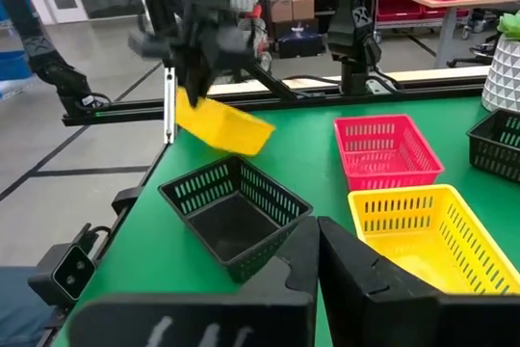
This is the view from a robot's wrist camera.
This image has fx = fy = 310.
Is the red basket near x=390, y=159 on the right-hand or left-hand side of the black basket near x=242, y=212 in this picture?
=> right
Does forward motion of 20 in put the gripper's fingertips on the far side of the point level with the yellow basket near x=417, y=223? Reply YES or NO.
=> YES
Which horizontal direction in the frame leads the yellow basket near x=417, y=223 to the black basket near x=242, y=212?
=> left
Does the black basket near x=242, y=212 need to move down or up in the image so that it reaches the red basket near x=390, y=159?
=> up
